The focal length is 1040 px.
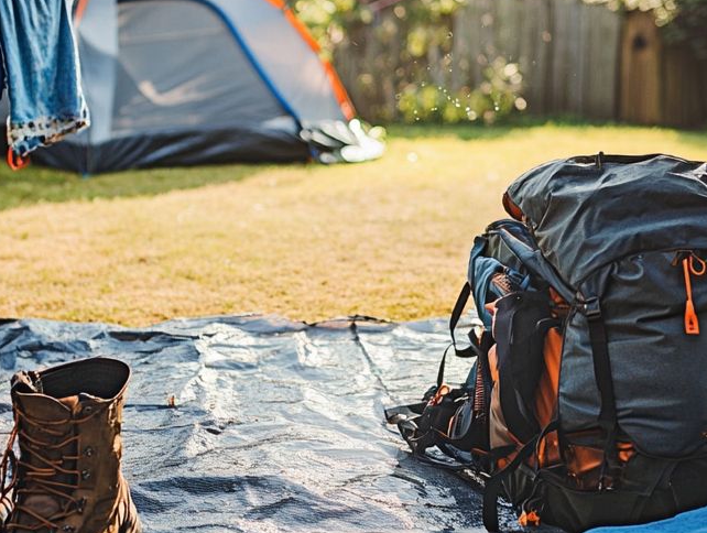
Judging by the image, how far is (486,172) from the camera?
7.85 m

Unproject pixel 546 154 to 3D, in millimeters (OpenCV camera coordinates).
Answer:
(1568, -909, 8571)

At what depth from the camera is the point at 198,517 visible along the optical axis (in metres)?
2.47

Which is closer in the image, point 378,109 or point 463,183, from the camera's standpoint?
point 463,183

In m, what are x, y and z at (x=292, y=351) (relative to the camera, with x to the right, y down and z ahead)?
(-0.22, 0.30, 3.68)

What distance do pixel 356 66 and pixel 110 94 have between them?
12.3 ft

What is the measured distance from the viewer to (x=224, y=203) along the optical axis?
260 inches

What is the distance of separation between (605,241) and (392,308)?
78.1 inches

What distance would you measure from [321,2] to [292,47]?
272 centimetres

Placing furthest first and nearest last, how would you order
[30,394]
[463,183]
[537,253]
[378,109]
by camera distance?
[378,109] → [463,183] → [537,253] → [30,394]

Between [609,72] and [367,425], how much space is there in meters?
9.70

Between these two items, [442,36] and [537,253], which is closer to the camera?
[537,253]

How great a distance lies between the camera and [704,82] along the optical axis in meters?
11.8

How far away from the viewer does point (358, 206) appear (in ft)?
21.4

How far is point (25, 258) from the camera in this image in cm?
508

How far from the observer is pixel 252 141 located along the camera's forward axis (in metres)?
8.27

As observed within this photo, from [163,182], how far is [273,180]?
794mm

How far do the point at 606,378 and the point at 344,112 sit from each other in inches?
271

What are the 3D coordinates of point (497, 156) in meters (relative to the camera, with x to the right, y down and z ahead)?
(1.18, -0.90, 8.67)

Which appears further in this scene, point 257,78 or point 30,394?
point 257,78

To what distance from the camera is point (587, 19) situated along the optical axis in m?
11.9

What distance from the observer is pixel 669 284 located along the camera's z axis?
233cm

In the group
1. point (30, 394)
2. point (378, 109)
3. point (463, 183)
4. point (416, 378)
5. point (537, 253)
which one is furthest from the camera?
point (378, 109)
